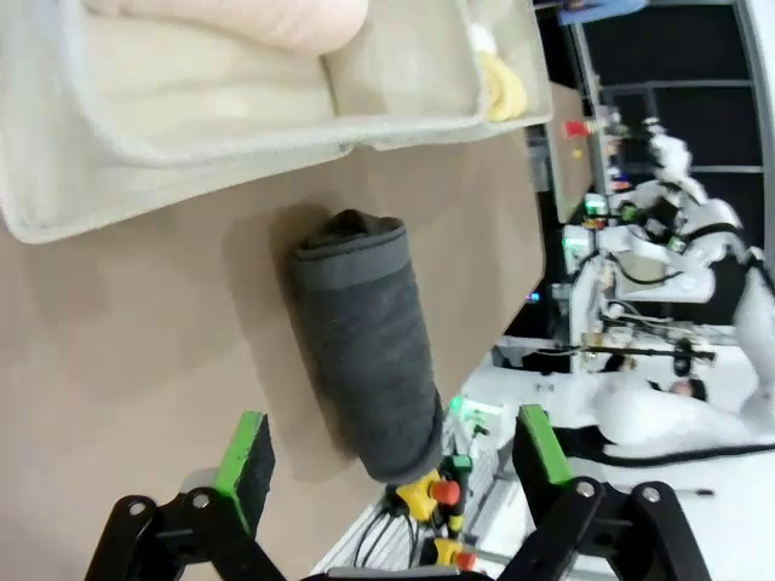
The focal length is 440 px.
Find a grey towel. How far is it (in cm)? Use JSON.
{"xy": [365, 345], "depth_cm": 29.7}
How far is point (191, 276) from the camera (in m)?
0.25
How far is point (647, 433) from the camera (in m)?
0.67
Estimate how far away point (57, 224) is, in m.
0.17
